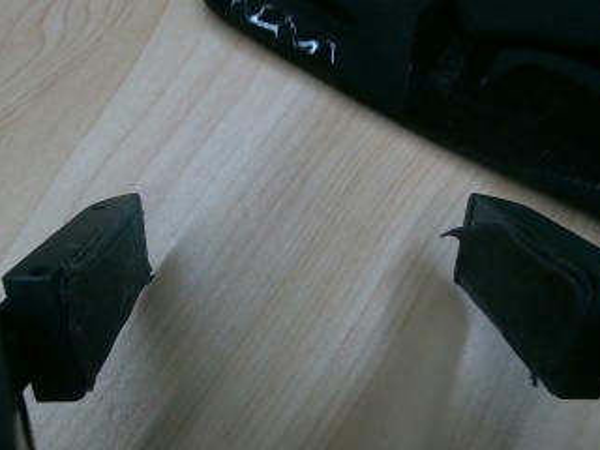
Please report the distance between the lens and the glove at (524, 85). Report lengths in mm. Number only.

118

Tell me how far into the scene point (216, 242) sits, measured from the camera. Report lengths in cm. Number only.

10.7

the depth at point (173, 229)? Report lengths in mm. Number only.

108

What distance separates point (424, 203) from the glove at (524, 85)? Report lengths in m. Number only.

0.044

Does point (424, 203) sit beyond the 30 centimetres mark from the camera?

No.

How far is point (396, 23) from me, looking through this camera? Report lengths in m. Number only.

0.123

